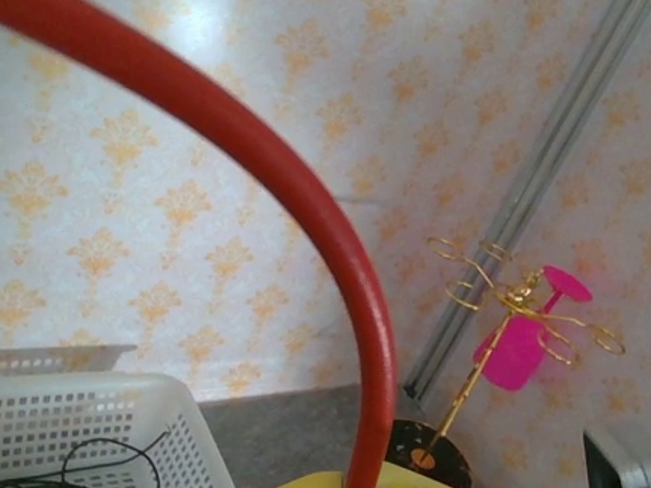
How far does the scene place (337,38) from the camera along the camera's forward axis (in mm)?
596

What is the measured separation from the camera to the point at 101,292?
62.4 cm

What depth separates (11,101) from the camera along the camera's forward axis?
48.7cm

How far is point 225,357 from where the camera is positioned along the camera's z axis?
30.17 inches

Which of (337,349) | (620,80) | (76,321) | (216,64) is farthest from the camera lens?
(337,349)

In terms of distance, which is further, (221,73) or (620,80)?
(620,80)

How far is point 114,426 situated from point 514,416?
1.850ft

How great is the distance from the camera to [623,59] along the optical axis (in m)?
0.762

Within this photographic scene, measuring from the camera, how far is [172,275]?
657 mm

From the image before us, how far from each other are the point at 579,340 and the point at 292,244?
0.415 m

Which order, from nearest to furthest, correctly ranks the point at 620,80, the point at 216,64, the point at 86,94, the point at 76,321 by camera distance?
the point at 86,94 < the point at 216,64 < the point at 76,321 < the point at 620,80

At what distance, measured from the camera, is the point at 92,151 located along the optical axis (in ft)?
1.774

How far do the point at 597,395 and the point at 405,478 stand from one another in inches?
30.94

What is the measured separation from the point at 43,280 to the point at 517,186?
0.622 m

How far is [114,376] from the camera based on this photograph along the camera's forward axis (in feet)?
2.024

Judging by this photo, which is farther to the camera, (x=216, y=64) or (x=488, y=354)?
(x=488, y=354)

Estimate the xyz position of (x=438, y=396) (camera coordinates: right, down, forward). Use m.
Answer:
(0.192, 0.258, 0.984)

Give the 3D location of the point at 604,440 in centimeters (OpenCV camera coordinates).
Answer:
(11.7, 8.2, 23.8)

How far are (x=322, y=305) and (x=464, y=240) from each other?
0.782 feet

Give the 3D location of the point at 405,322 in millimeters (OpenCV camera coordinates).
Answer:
(125, 123, 918)

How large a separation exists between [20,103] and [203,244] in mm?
227

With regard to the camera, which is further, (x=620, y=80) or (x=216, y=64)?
(x=620, y=80)

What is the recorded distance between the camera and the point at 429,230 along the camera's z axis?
82.5cm
